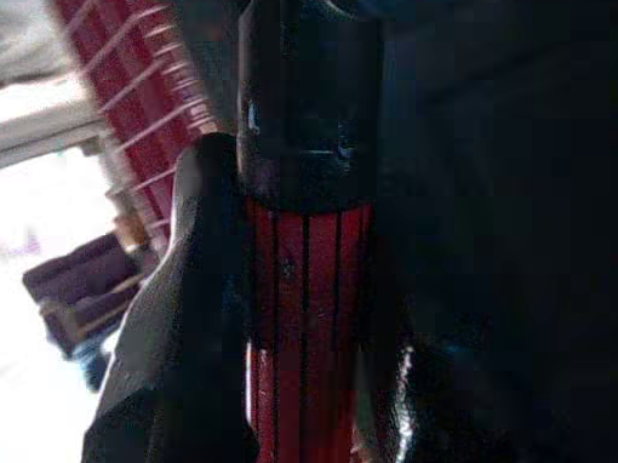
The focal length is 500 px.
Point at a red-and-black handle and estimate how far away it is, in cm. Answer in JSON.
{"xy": [310, 55], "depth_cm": 6.5}
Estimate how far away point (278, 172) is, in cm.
7.1
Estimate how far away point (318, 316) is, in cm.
7.8
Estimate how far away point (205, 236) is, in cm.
7.1
